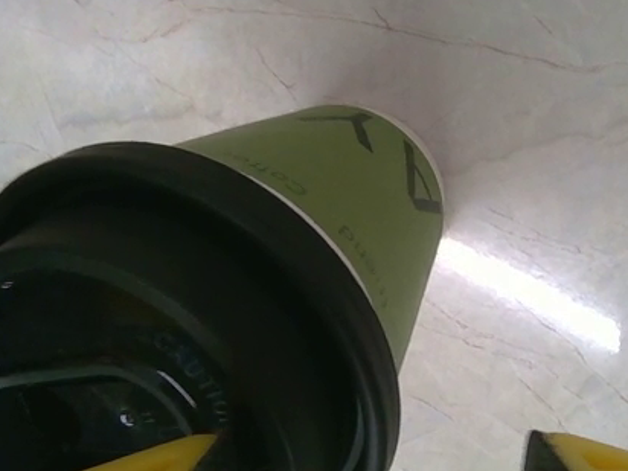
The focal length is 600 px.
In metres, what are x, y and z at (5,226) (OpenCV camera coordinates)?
(-0.055, -0.002, 0.113)

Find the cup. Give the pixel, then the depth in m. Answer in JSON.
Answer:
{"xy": [360, 214], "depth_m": 0.119}

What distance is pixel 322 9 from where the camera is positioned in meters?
0.184

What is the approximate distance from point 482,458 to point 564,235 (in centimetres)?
10.0

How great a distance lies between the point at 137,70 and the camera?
22.1 centimetres

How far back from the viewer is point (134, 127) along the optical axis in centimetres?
23.2

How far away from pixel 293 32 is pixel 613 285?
0.422ft

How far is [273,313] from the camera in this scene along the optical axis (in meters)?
0.093

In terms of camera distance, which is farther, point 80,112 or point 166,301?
point 80,112

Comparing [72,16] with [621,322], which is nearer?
[621,322]

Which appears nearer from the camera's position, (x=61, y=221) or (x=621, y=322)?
(x=61, y=221)

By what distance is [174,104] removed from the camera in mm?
220

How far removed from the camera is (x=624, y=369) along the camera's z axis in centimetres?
19.0

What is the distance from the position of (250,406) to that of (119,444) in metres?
0.035

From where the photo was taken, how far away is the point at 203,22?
0.663ft

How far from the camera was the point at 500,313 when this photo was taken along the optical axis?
200mm

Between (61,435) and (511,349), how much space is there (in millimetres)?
146

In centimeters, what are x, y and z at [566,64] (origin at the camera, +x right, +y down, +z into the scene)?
(7.0, -4.8, 16.1)
